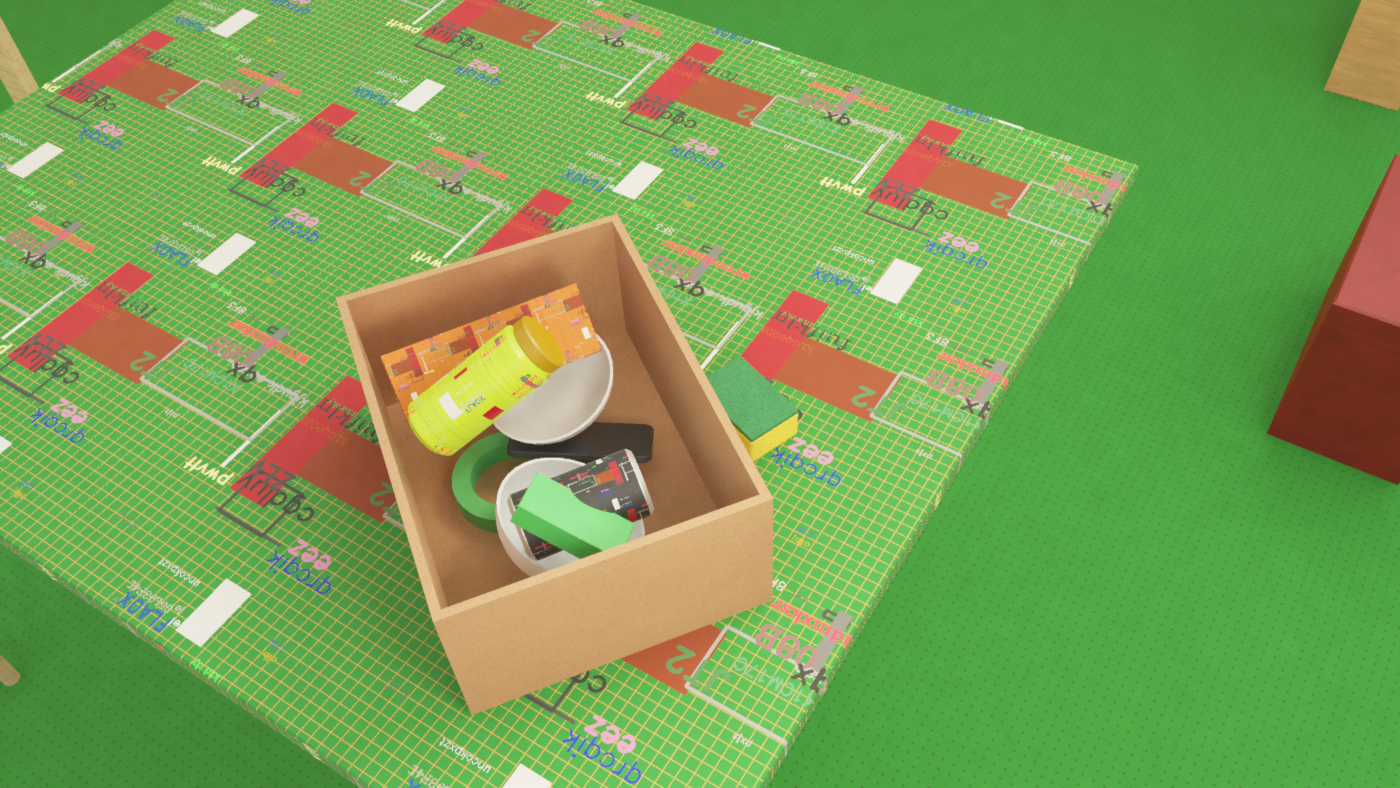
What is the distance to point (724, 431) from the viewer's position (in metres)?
1.104

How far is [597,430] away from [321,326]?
39.1 cm

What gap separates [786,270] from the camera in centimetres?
147.0

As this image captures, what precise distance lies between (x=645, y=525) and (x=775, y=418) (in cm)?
17.5

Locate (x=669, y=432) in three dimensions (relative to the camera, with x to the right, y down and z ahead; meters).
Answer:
(-0.033, 0.041, 1.314)

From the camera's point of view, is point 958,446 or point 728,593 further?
point 958,446

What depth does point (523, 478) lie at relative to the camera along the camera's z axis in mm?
1201

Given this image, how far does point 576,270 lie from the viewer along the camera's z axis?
1317mm

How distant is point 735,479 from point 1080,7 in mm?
2716

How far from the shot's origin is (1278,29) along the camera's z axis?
3.267 m

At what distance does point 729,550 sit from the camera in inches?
42.65

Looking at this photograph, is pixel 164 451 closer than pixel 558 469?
No

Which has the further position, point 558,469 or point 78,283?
point 78,283

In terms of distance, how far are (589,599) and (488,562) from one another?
0.202 m

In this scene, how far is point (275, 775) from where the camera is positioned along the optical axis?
2.038 metres

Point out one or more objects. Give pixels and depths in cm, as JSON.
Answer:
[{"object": "jar", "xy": [485, 386], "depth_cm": 111.0}, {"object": "phone", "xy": [592, 443], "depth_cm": 125.9}]

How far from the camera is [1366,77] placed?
9.873 ft

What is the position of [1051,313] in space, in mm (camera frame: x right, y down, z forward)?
(409, -94, 1427)
